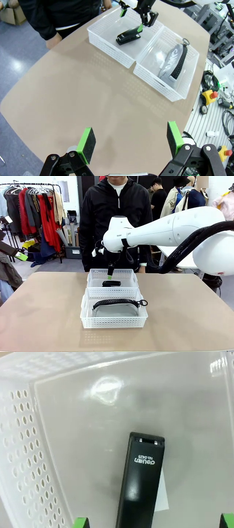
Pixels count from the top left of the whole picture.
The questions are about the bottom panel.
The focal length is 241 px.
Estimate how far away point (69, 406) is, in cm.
21.5
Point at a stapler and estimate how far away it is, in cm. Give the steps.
Location: (139, 500)
Opposite edges: (120, 498), (154, 504)
Span in pixels = √((154 − 120)² + (504 − 498)²) = 35 px
Physical span ≈ 2.9 cm
Distance = focal length × physical span ÷ span in pixels = 241 × 2.9 ÷ 35 = 20.0 cm
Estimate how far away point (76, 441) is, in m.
0.224
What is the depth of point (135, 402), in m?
0.217
